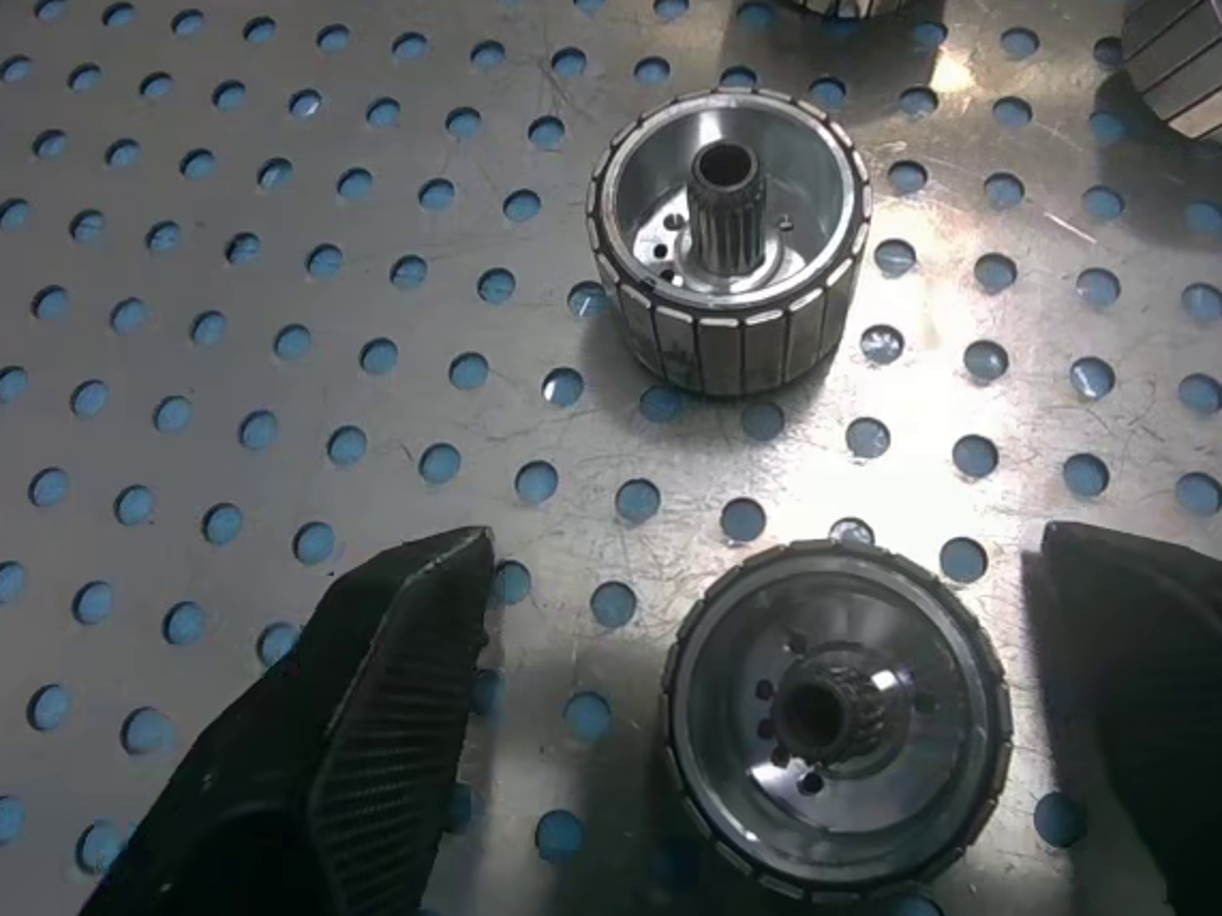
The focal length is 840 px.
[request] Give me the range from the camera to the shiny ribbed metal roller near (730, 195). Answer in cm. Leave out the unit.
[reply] 9.7
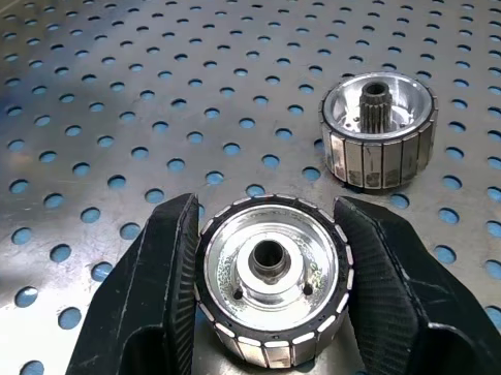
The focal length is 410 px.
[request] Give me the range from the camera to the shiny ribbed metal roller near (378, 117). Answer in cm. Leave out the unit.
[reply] 12.8
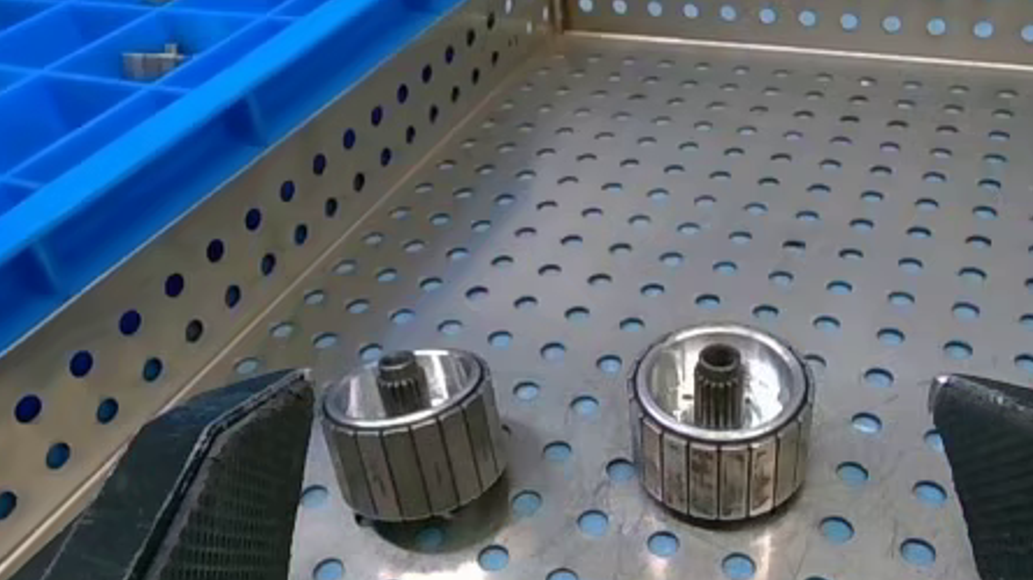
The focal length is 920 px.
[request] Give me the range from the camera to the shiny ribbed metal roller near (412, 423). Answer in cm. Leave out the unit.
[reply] 17.7
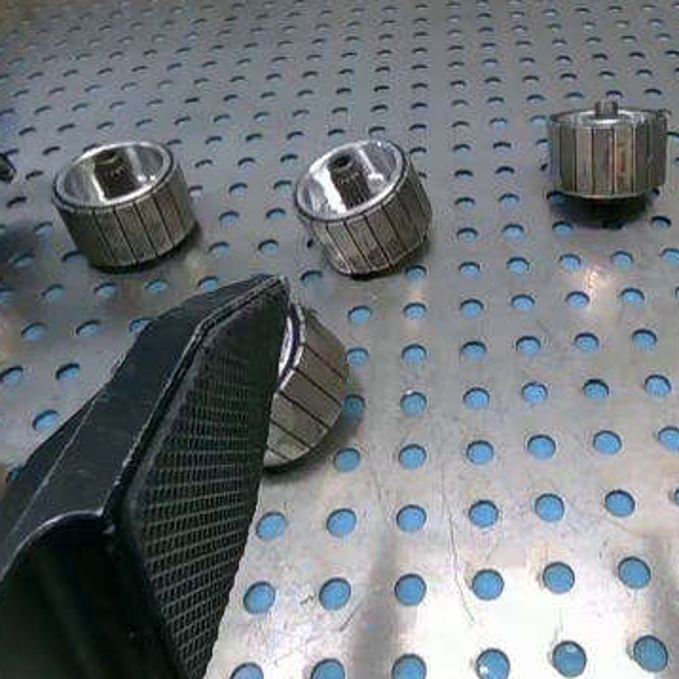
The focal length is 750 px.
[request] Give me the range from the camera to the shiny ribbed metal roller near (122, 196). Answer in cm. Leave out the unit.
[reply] 21.9
